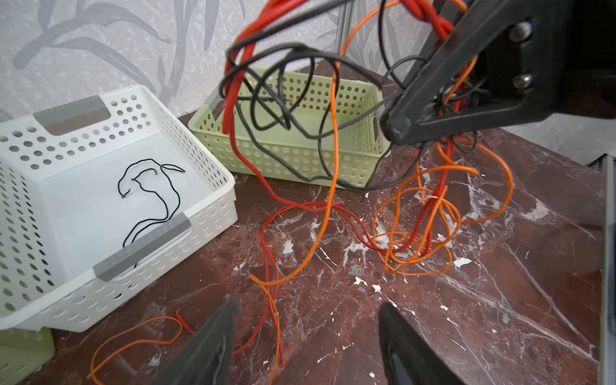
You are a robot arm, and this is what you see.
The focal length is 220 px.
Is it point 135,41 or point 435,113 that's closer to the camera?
It's point 435,113.
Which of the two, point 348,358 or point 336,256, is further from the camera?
Point 336,256 sits farther back.
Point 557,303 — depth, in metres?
0.274 meters or so.
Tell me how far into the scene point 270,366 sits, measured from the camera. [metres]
Depth: 0.219 meters.
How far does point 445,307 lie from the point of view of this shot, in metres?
About 0.263 meters from the camera.
